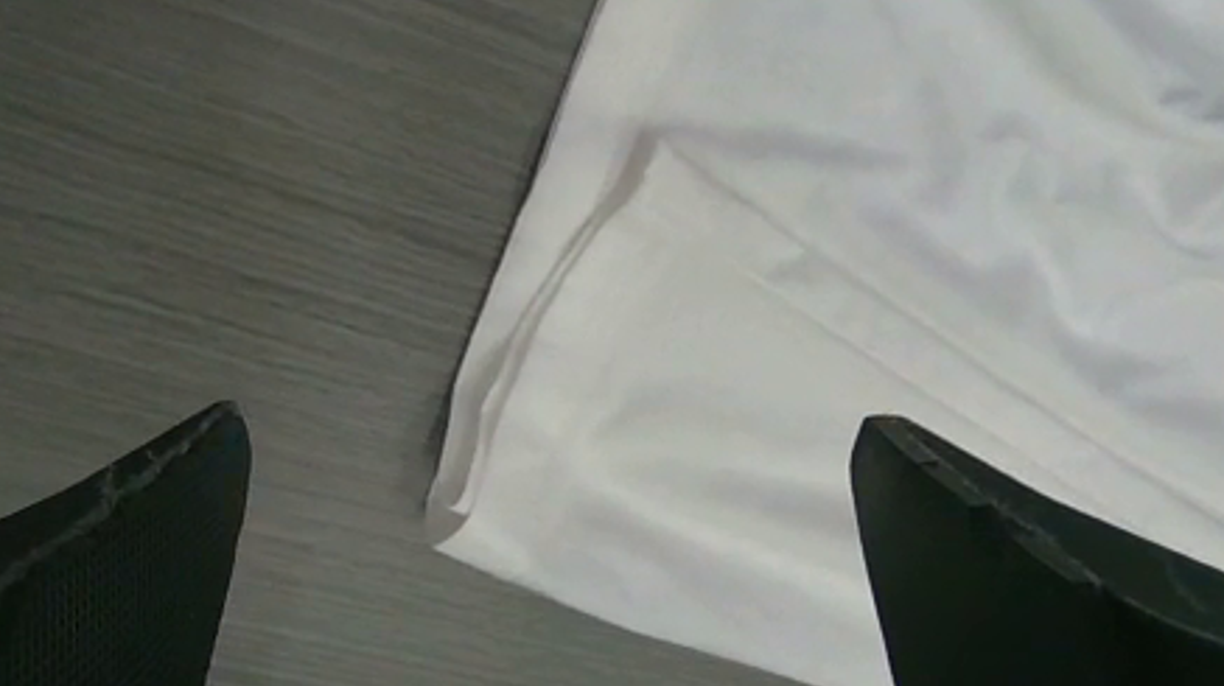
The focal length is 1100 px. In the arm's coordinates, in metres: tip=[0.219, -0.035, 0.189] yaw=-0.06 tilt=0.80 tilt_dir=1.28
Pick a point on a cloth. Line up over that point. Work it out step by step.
Cloth: at (1020, 105)
Going straight down, the gripper lands at: (421, 300)
Error right in the image: about 0.194 m
Error up in the image: about 0.061 m
Image right, in the arm's axes = (cos(yaw), sin(yaw)) = (cos(-0.06), sin(-0.06)) = (0.998, -0.060)
Image up, in the arm's axes = (-sin(yaw), cos(yaw)) = (0.060, 0.998)
Move = error right * image right + error up * image up = 0.194 * (0.998, -0.060) + 0.061 * (0.060, 0.998) = (0.197, 0.049) m
New position = tip + move = (0.219, -0.035) + (0.197, 0.049) = (0.416, 0.014) m
Distance to move = sqrt(0.197^2 + 0.049^2) = 0.203 m
Lined up before the move (within 0.02 m)? 0.203 >= 0.02, so no
